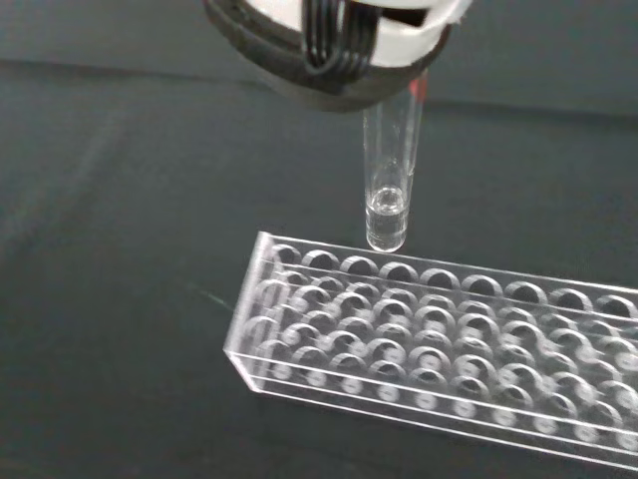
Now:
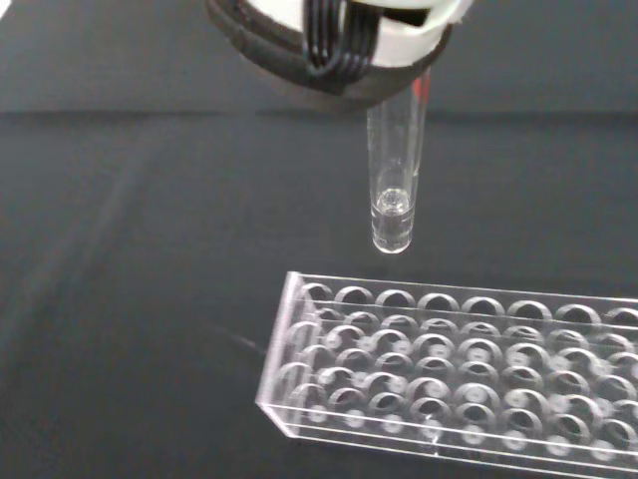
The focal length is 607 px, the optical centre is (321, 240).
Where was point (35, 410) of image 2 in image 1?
[2, 348]
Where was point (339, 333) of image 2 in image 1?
[303, 297]
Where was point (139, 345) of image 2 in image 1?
[108, 294]
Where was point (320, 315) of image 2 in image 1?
[289, 276]
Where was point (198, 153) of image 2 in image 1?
[181, 116]
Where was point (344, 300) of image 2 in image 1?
[310, 267]
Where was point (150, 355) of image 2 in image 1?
[118, 305]
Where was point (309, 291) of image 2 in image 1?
[278, 252]
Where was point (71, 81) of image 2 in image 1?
[60, 35]
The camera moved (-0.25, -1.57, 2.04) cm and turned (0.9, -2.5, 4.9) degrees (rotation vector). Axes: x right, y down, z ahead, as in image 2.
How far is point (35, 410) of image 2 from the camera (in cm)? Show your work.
Same point in image 1: (2, 348)
Lens distortion: small
Without the rotation = (2, 348) rotated by (-0.9, 2.5, -4.9) degrees = (45, 381)
Shift in y = 381 − 410 = -29 px
Pixels from centre = 381 − 240 = 141 px
Depth = (focal length × move down − pixels from centre × move ahead) ÷ shift = (607 × (-1.57) − 141 × 2.04) ÷ (-29) = (-952.99 − 287.64) ÷ (-29) = -1240.63 ÷ (-29) = 42.8 cm
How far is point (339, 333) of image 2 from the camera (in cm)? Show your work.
Same point in image 1: (303, 297)
Lens distortion: small
Without the rotation = (303, 297) rotated by (-0.9, 2.5, -4.9) degrees = (335, 307)
Shift in y = 307 − 333 = -26 px
Pixels from centre = 307 − 240 = 67 px
Depth = (focal length × move down − pixels from centre × move ahead) ÷ shift = (607 × (-1.57) − 67 × 2.04) ÷ (-26) = (-952.99 − 136.68) ÷ (-26) = -1089.67 ÷ (-26) = 41.9 cm
